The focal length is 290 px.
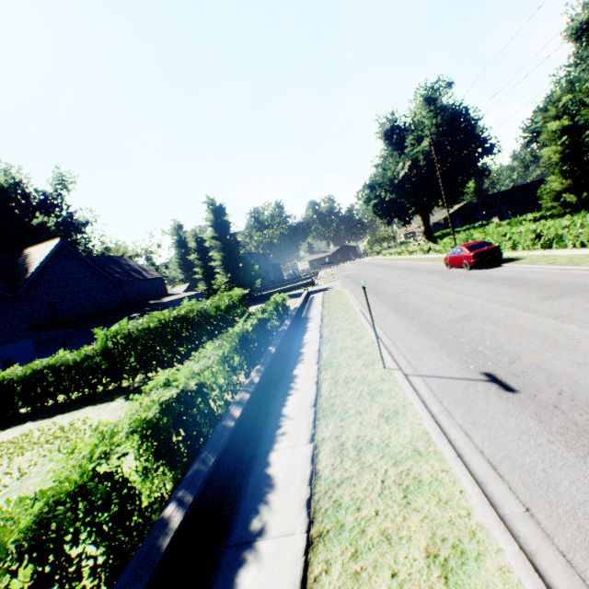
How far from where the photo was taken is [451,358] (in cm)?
735

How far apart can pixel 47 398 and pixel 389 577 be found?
17.9m

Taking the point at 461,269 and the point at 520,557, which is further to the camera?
the point at 461,269

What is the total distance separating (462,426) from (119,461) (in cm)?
498

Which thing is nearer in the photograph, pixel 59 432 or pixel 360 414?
pixel 360 414

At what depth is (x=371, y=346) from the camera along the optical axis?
9.53 metres

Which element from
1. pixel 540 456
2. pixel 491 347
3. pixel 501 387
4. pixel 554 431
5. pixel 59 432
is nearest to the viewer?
pixel 540 456

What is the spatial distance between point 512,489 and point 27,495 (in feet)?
17.9

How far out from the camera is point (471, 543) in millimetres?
2939

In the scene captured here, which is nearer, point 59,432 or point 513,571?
point 513,571

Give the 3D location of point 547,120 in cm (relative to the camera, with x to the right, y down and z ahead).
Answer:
(2509, -1732, 2925)

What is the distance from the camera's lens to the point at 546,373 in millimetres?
5605

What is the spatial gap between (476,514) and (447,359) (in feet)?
15.1

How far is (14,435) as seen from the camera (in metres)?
11.1

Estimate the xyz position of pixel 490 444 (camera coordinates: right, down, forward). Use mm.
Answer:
(2859, 2176, 4285)

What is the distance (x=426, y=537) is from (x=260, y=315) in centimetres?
971

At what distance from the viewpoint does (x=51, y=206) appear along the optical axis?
132 feet

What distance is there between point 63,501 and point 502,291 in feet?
46.9

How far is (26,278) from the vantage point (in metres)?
22.4

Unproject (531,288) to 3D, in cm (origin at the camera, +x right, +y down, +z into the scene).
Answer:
(910, -23, 1130)

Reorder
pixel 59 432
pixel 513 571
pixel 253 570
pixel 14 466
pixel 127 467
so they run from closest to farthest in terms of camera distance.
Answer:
1. pixel 513 571
2. pixel 253 570
3. pixel 127 467
4. pixel 14 466
5. pixel 59 432

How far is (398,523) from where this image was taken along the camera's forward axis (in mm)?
3361

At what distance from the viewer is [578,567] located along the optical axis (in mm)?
2615
